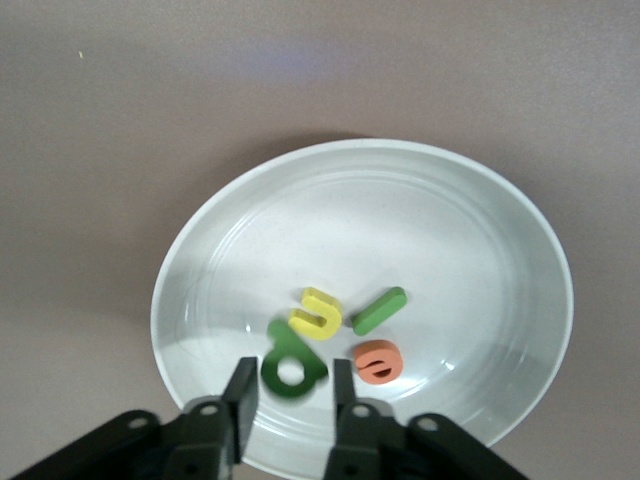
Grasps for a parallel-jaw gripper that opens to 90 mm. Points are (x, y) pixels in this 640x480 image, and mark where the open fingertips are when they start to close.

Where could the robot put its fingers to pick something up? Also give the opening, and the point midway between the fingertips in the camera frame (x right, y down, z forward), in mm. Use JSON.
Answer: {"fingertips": [[337, 367], [420, 356]], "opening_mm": 46, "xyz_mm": [31, 66, 213]}

